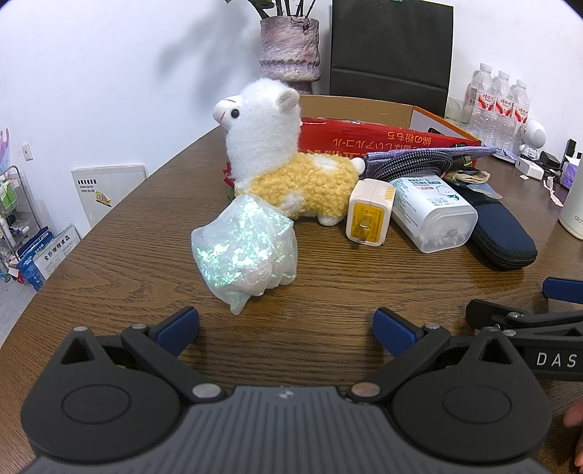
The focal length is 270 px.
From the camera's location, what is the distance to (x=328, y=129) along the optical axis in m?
0.279

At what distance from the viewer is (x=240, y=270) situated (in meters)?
0.131

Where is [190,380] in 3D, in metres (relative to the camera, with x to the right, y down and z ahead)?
(-0.026, 0.036, 0.063)

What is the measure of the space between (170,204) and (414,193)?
0.237 metres

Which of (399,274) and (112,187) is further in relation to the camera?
(112,187)

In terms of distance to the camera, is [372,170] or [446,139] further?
[446,139]

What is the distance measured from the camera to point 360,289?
0.582ft

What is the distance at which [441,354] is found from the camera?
79 mm

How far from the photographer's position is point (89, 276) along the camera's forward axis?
0.593 ft

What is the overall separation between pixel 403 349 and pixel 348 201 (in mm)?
133

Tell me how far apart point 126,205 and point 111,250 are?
0.276 feet

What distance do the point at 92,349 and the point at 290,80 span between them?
546mm

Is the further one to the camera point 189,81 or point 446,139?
point 189,81

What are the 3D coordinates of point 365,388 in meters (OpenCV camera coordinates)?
(0.019, 0.036, 0.060)

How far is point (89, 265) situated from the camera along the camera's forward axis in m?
0.190

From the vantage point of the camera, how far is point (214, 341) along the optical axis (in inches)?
5.70

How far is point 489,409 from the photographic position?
0.042 m

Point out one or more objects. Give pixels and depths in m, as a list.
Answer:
- yellow-white charger [368, 213]: 0.195 m
- shiny iridescent bag [246, 246]: 0.136 m
- navy zip case [499, 233]: 0.187 m
